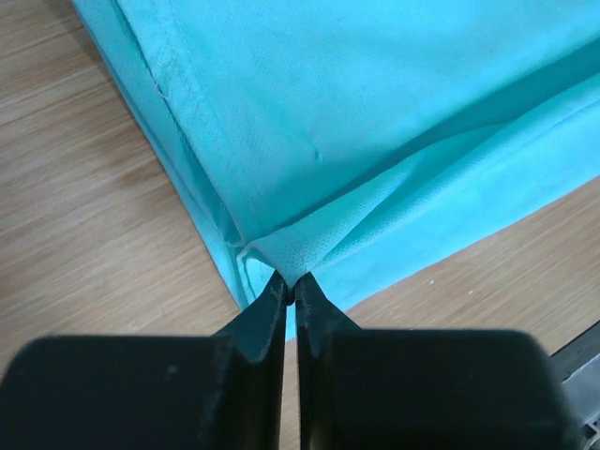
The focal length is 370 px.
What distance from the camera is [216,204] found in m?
0.165

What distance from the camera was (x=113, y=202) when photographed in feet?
0.491

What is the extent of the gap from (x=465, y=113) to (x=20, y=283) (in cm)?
22.8

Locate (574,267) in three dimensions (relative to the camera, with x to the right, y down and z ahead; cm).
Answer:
(29.4, 4.4, 39.1)

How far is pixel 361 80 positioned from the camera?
0.167 meters

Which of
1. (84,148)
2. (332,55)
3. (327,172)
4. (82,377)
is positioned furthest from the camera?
(327,172)

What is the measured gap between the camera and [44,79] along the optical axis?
120 millimetres

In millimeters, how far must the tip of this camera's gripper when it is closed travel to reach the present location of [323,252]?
29

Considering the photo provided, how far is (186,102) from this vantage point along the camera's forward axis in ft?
0.455

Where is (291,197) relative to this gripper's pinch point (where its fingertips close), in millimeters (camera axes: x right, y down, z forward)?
(-1, -32, 27)

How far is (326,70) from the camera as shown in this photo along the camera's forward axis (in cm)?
15.8

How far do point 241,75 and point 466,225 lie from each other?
0.564ft

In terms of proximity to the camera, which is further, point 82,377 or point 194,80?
point 194,80

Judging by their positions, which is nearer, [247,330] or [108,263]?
[247,330]

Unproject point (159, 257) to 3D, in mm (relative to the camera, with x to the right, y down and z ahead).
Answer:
(-66, 14, 171)

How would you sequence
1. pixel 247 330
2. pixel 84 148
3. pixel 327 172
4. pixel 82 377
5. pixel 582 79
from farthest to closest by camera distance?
pixel 582 79 > pixel 327 172 > pixel 84 148 > pixel 247 330 > pixel 82 377

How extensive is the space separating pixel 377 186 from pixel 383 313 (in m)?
0.123

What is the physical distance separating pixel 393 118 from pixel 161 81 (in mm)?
109

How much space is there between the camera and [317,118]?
16.6cm

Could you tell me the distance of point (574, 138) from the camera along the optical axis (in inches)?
9.46

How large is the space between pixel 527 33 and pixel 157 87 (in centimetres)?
19.0

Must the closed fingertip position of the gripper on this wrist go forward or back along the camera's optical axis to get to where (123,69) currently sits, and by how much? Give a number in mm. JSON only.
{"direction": "back", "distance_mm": 25}

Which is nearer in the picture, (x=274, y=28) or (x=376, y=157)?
(x=274, y=28)

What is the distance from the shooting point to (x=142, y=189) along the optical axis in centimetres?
15.2

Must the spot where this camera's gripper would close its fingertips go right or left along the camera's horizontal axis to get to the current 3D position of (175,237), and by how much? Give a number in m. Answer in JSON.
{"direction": "left", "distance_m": 0.054}

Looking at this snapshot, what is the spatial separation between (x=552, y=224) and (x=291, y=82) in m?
0.289

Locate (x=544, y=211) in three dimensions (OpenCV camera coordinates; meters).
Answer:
(0.203, -0.013, 0.305)
